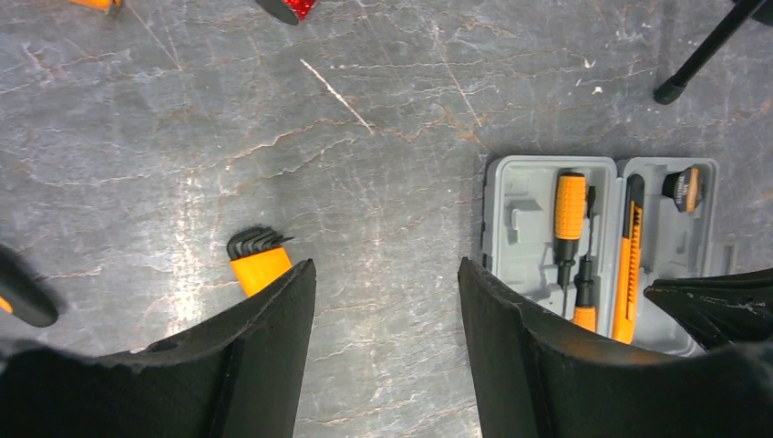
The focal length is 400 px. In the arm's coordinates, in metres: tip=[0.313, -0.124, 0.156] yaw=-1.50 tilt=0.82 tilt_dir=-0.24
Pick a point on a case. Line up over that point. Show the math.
Case: at (680, 251)
Going straight down, the gripper lands at: (327, 226)
Error right in the picture ≈ 0.347 m
Error up in the picture ≈ -0.038 m
Picture right, in the arm's axes = (cos(yaw), sin(yaw)) = (cos(-1.50), sin(-1.50)) = (0.071, -0.997)
Picture up, in the arm's axes = (-sin(yaw), cos(yaw)) = (0.997, 0.071)
Move = error right × picture right + error up × picture up = 0.347 × (0.071, -0.997) + (-0.038) × (0.997, 0.071) = (-0.013, -0.349) m
Target = tip + move = (0.313, -0.124) + (-0.013, -0.349) = (0.300, -0.473) m
Length of the move = √((-0.013)² + (-0.349)²) = 0.349 m
Lined up before the move (within 0.02 m)? 0.349 ≥ 0.02, so no
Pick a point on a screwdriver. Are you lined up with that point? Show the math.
Screwdriver: at (570, 193)
Going straight down, the gripper lands at: (327, 226)
Error right in the picture ≈ 0.199 m
Error up in the picture ≈ 0.021 m
Picture right, in the arm's axes = (cos(yaw), sin(yaw)) = (cos(-1.50), sin(-1.50)) = (0.071, -0.997)
Picture up, in the arm's axes = (-sin(yaw), cos(yaw)) = (0.997, 0.071)
Move = error right × picture right + error up × picture up = 0.199 × (0.071, -0.997) + 0.021 × (0.997, 0.071) = (0.035, -0.197) m
Target = tip + move = (0.313, -0.124) + (0.035, -0.197) = (0.348, -0.321) m
Length of the move = √(0.035² + (-0.197)²) = 0.200 m
Lined up (within 0.02 m)? 0.200 ≥ 0.02, so no
